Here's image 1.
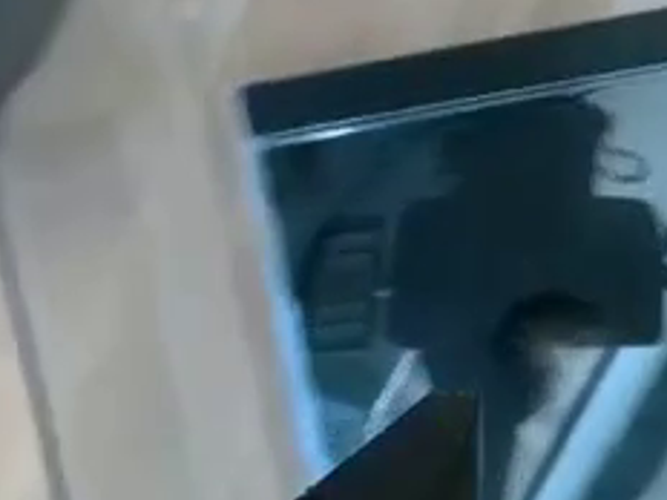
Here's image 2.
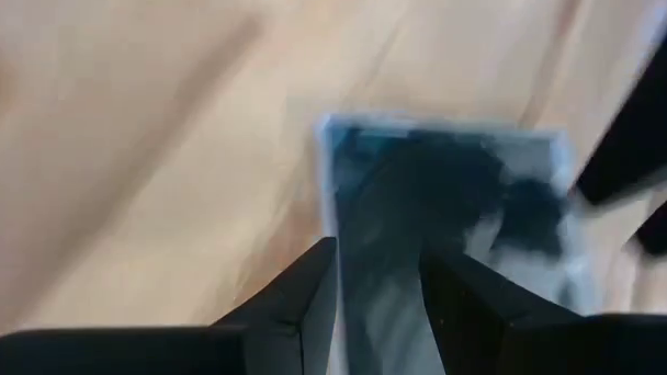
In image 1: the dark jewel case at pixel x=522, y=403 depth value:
224 millimeters
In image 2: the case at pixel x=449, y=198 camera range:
150 millimeters
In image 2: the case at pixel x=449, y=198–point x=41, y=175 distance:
142 millimeters
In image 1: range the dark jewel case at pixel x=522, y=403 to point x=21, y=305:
125 millimeters
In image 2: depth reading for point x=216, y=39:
132 millimeters
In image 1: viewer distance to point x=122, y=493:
247 millimeters
